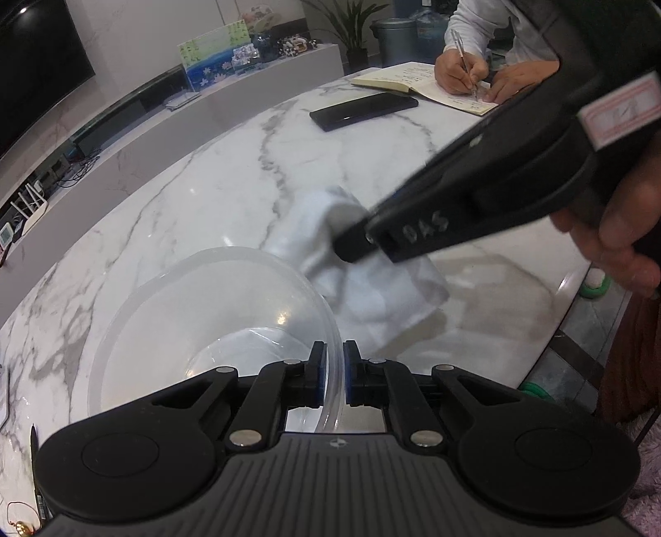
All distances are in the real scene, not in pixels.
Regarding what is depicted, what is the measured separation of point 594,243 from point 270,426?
132 millimetres

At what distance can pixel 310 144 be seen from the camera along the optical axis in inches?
15.93

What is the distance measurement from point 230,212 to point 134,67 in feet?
4.739

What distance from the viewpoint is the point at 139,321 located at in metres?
0.185

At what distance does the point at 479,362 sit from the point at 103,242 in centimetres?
51.5

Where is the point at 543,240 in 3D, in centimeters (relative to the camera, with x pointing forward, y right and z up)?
(23.5, 18.9, 3.2)

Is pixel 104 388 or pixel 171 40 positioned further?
pixel 171 40

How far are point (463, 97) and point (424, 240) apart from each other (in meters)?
0.474

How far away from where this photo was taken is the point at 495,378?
17.8cm

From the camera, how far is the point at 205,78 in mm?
1264

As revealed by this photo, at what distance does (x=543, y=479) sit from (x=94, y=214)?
1.616 meters

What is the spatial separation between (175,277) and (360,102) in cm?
41.4

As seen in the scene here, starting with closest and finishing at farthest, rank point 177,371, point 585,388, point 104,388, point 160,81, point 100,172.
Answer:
point 104,388, point 177,371, point 585,388, point 100,172, point 160,81

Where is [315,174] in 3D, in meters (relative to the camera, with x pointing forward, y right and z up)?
(0.354, -0.025, 0.121)

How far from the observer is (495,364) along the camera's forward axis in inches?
7.22

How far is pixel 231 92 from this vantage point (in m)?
1.219

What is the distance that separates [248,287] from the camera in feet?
0.680

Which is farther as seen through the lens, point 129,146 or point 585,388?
point 129,146

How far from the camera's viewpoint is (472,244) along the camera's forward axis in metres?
0.248

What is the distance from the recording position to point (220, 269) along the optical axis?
0.661ft

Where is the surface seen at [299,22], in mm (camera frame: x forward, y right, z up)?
(1335, -213, 1471)

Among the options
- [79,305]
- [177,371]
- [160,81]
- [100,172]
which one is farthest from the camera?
[160,81]

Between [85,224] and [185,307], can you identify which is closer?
[185,307]
